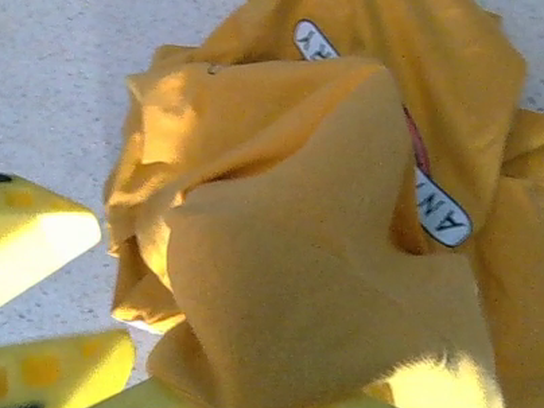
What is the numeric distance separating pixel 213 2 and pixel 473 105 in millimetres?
232

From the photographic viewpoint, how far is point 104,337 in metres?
0.149

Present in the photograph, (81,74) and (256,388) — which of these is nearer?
(256,388)

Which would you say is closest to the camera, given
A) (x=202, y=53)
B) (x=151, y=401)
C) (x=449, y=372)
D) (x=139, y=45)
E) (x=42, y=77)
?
(x=151, y=401)

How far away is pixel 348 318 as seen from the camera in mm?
91

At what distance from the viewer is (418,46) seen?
0.278 metres

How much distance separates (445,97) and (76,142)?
11.60 inches

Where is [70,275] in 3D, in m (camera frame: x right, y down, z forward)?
(-0.155, 0.055, 0.396)

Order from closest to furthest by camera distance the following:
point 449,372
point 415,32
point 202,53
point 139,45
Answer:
1. point 449,372
2. point 415,32
3. point 202,53
4. point 139,45

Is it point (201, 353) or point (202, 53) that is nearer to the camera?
point (201, 353)

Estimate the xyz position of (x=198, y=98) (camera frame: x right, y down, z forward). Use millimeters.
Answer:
(-41, -59, 291)

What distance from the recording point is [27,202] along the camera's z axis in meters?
0.189

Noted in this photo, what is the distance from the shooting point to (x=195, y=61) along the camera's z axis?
1.101 feet

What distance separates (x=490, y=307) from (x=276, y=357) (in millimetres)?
212

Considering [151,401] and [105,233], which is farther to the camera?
[105,233]

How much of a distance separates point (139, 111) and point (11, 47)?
238 mm

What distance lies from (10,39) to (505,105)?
0.444 metres

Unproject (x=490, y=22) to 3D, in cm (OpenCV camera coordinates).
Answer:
(11.3, -9.4, 27.8)

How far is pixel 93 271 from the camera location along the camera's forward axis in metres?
0.390

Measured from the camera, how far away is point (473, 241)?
26.7 centimetres

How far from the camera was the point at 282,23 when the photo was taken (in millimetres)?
311

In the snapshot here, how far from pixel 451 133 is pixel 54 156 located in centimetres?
31.8

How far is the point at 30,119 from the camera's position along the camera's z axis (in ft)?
1.479
